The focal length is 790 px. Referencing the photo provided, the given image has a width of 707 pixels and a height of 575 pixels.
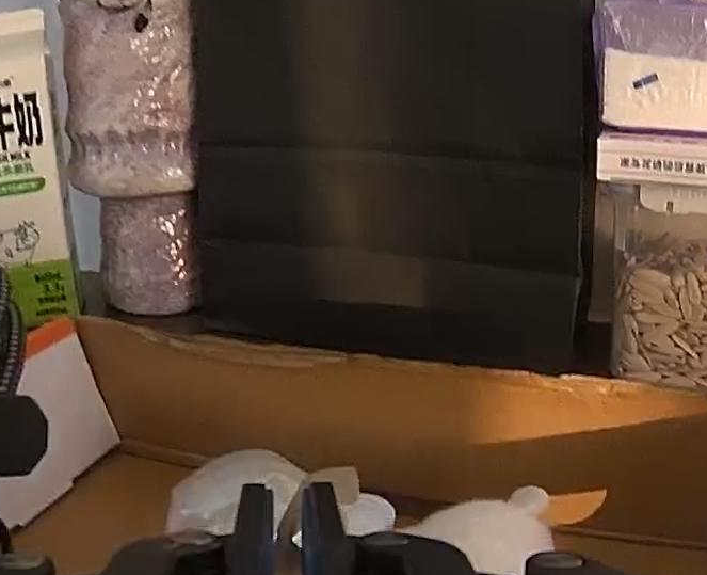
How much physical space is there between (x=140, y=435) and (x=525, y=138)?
263 mm

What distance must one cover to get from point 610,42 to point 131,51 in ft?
1.027

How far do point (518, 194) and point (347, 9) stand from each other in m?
0.153

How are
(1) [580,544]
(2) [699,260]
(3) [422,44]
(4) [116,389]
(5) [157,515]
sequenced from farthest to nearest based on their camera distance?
(3) [422,44]
(2) [699,260]
(4) [116,389]
(5) [157,515]
(1) [580,544]

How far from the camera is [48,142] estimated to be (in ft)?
1.725

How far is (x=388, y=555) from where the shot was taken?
0.322 ft

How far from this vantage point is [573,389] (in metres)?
0.296

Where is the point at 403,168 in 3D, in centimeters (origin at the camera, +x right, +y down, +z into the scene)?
(3.1, -7.2, 47.6)

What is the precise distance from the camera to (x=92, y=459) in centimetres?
36.3

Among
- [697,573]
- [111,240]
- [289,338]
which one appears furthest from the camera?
[111,240]

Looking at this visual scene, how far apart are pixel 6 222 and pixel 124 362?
23.3cm

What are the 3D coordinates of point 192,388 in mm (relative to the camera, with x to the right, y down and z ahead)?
(-73, 46, 354)

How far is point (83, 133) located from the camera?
53.6cm

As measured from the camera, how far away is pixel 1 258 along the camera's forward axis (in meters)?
0.537

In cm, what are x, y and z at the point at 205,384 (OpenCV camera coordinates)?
(-6.6, 4.4, 35.1)

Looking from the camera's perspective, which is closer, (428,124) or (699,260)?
(699,260)

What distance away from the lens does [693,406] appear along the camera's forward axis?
28.1cm

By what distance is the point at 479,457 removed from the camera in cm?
31.7

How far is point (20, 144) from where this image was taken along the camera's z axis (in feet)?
1.706

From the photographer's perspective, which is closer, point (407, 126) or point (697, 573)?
point (697, 573)

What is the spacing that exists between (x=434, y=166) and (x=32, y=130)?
0.921 ft

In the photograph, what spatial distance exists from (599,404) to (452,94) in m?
0.224
